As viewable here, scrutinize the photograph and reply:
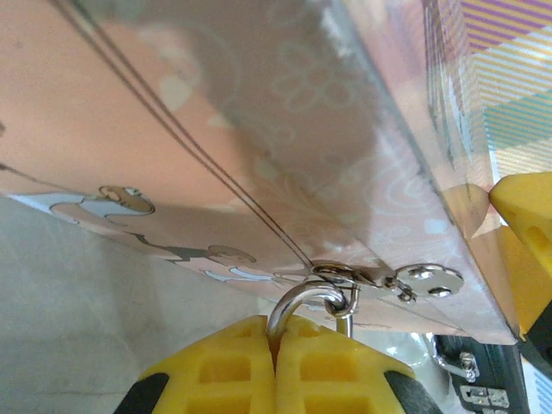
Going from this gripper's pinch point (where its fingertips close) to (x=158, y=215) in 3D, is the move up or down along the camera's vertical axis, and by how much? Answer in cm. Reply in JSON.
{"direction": "up", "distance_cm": 3.4}

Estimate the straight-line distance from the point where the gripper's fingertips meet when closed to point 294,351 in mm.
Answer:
23

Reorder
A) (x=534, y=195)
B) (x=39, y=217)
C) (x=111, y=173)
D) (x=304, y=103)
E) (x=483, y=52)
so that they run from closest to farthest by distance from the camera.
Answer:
(x=304, y=103)
(x=111, y=173)
(x=39, y=217)
(x=534, y=195)
(x=483, y=52)

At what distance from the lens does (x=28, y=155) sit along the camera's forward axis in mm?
59

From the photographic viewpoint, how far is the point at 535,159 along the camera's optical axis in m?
0.492

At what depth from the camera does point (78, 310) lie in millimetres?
86

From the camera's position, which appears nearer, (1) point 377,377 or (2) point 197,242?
(1) point 377,377

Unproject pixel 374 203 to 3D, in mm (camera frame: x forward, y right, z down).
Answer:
(57, 18, -1)

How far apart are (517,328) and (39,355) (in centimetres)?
19.1

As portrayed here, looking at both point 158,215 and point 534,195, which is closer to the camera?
point 158,215

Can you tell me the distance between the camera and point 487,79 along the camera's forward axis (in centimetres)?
39.9

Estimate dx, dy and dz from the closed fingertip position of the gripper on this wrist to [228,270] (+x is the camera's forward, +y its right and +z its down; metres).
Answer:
(0.018, -0.015, -0.015)

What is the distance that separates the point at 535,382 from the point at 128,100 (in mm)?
827

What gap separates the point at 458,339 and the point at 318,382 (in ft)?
1.059

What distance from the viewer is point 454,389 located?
36.6 cm

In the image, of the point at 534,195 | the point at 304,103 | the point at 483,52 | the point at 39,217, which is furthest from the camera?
the point at 483,52

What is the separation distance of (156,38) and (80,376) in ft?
0.282

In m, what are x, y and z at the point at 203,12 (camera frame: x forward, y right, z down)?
(0.033, -0.007, -0.019)

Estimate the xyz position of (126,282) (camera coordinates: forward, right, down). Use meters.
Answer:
(0.098, -0.042, 0.022)

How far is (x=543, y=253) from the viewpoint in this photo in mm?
134

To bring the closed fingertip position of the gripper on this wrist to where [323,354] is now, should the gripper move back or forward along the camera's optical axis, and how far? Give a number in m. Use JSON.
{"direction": "back", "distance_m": 0.022}

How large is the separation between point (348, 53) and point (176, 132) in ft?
0.084

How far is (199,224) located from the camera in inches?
3.02

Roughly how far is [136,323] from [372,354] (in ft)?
0.219

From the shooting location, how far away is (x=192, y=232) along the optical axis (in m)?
0.082

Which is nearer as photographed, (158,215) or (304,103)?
(304,103)

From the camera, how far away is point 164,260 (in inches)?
4.29
